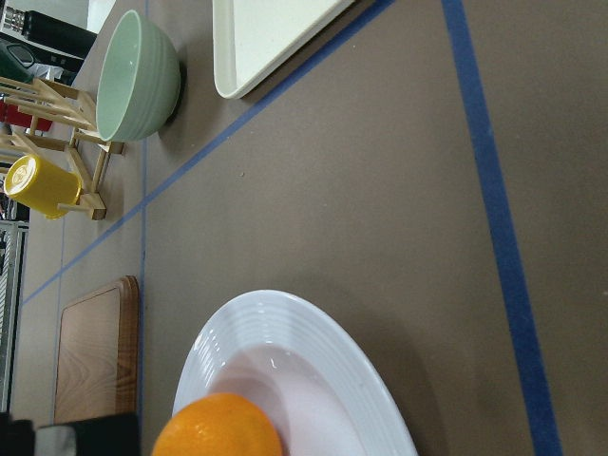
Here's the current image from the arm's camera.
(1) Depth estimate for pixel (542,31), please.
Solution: The distance from the camera to pixel (542,31) is 17.8 centimetres.
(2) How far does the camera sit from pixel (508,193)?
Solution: Pixel (508,193) sits 18.1 centimetres from the camera.
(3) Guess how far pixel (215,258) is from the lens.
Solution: Along the camera's viewing axis, pixel (215,258) is 36.5 centimetres out.
